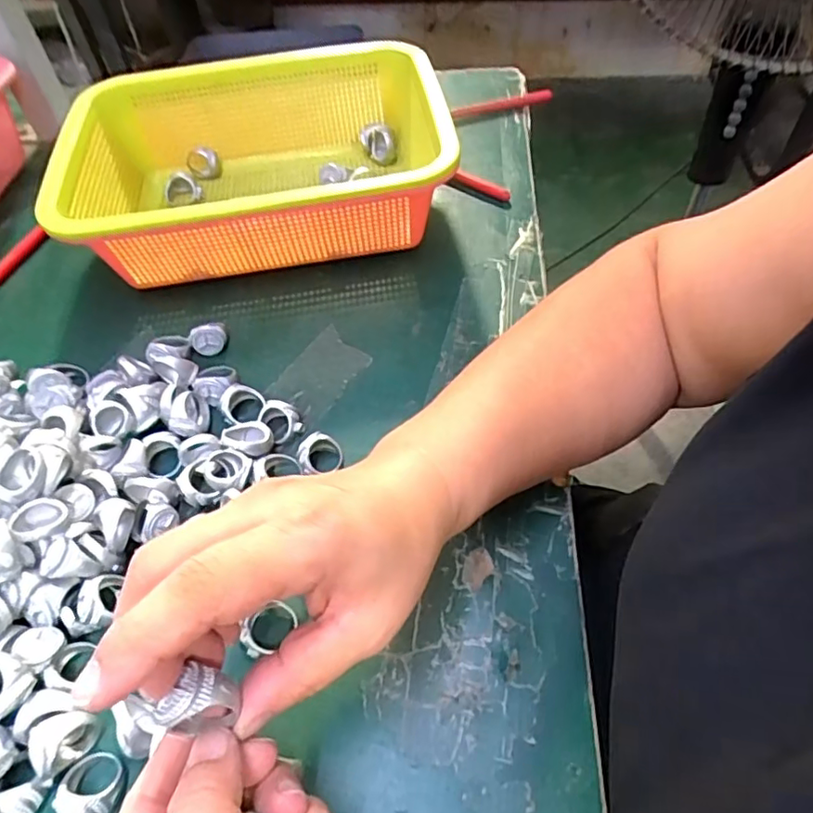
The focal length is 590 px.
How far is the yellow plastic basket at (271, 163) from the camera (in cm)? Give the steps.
Edges: (37, 200), (458, 136)
Real size ≈ 31.6 cm
Size in the image = √((458 − 37)² + (200 − 136)²) = 426 px
Distance from the camera = focal length × real size / size in the image = 590 × 31.6 / 426 = 43.8 cm
